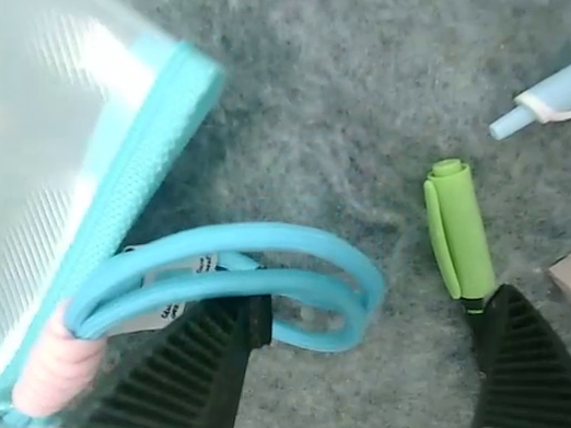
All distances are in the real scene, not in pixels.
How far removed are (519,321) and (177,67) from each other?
0.306 feet

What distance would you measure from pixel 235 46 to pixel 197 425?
0.301 ft

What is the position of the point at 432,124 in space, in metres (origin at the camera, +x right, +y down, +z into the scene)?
(0.041, -0.025, 0.136)

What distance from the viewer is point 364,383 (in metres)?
0.159

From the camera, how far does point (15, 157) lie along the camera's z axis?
0.128 meters

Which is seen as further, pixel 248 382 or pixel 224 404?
pixel 248 382

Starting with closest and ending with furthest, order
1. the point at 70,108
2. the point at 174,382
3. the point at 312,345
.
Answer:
the point at 174,382 → the point at 70,108 → the point at 312,345

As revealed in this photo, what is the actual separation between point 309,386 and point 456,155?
8.6 cm

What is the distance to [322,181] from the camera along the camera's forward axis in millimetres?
140

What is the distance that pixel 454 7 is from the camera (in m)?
0.127

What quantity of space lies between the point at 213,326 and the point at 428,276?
72 mm

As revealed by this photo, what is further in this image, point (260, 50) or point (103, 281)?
point (260, 50)

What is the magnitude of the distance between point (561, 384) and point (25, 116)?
0.132m

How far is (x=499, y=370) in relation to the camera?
0.308ft

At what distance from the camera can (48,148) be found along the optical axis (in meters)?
0.127

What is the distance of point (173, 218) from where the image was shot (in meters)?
0.144

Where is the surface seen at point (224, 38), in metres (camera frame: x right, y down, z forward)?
(-0.016, -0.046, 0.130)

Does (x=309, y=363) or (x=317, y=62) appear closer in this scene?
(x=317, y=62)

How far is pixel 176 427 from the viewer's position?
3.27 inches

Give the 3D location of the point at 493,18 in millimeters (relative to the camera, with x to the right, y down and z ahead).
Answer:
(55, -52, 128)

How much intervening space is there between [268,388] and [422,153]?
0.288 feet

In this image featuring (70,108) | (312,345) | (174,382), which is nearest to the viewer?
(174,382)

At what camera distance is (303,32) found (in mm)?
129
